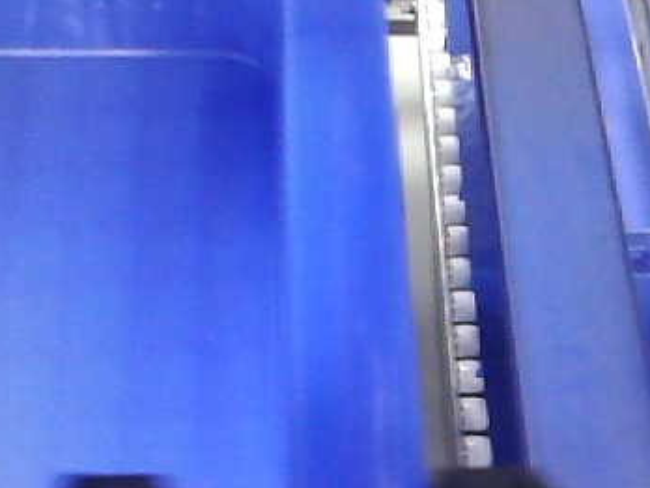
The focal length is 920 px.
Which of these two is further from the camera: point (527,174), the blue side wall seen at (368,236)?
point (527,174)

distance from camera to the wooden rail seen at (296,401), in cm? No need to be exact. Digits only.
Wooden rail not visible.

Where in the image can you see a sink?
Not in frame.

